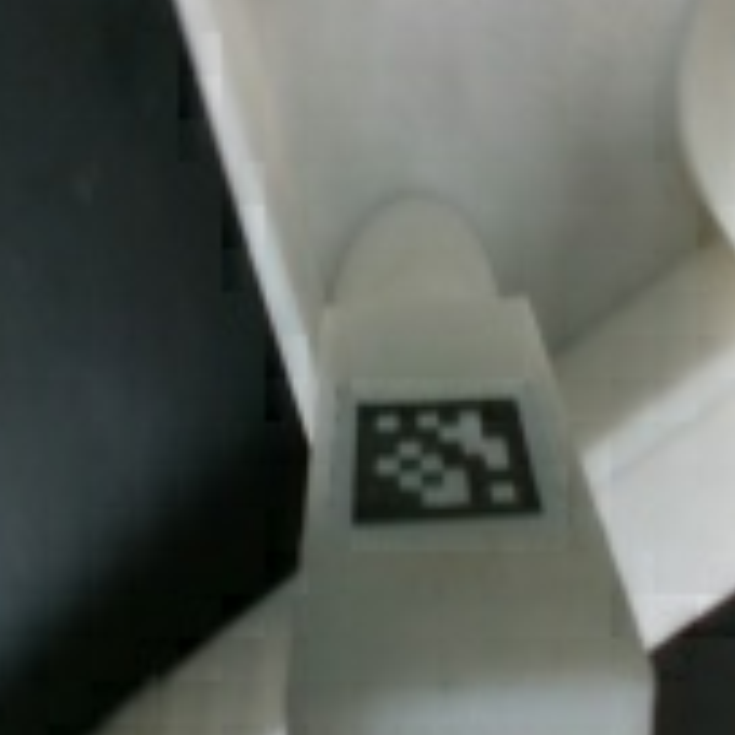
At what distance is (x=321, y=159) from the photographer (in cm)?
15.0

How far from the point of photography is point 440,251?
143 mm

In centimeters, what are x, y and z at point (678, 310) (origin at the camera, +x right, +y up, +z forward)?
(5.3, 0.5, 14.4)

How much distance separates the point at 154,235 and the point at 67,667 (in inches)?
2.21

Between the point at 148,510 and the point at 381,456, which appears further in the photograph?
the point at 148,510

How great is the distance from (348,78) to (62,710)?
0.10 metres

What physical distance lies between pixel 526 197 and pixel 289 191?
1.66 inches

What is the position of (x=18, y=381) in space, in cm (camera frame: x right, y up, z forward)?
(-6.5, -0.1, 16.3)

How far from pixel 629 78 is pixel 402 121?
0.129 feet

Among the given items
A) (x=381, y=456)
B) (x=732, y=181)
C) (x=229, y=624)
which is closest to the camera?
(x=381, y=456)

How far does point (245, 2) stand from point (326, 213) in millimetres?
24

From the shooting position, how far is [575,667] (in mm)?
66

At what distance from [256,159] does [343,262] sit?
0.03 metres

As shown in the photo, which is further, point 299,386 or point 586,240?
point 586,240

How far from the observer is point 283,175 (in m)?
0.14

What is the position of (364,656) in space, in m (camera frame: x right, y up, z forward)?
(0.000, -0.013, 0.067)

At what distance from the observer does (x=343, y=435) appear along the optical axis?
3.48 inches

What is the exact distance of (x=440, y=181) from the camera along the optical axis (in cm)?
15.1

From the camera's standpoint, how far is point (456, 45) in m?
0.15

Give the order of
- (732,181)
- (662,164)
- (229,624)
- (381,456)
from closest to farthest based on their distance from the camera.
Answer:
(381,456) < (732,181) < (662,164) < (229,624)

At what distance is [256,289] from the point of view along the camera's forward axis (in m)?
0.16

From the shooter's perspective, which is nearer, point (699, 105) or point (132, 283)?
point (699, 105)

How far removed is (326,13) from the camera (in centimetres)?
14.4
